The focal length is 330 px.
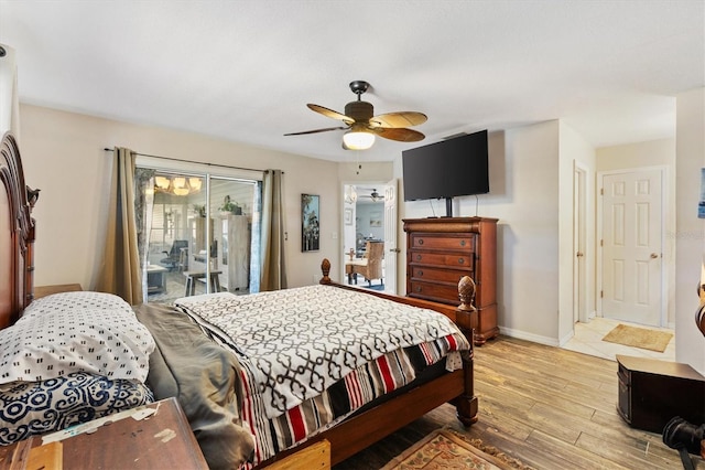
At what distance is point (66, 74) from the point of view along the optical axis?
259 cm

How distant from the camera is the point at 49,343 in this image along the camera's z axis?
1.00 meters

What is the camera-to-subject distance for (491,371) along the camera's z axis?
9.66ft

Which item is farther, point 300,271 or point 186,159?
point 300,271

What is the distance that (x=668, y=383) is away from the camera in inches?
80.7

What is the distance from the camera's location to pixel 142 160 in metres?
3.85

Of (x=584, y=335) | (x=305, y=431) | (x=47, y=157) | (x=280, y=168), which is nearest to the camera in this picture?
(x=305, y=431)

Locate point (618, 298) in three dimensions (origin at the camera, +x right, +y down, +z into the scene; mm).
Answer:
(3671, 874, 4531)

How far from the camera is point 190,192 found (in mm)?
4328

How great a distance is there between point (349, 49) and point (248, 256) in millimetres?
3446

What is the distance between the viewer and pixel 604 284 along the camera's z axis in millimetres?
4660

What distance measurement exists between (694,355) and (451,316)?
7.39 feet

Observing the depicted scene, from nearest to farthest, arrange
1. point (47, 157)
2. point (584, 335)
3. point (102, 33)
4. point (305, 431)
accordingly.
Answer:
point (305, 431) < point (102, 33) < point (47, 157) < point (584, 335)

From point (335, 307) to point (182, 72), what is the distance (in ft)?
7.04

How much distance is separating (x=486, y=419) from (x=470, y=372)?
0.36 meters

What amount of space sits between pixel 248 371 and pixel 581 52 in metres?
2.81

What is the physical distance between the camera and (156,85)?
2768mm

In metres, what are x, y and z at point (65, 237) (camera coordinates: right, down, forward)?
(-2.96, 0.03, 3.39)

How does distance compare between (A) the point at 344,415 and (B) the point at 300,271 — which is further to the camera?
(B) the point at 300,271

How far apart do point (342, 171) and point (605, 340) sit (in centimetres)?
432

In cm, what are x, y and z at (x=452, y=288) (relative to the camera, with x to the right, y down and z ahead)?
(116, 62, 381)

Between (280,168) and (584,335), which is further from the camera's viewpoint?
(280,168)

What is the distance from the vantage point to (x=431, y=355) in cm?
189
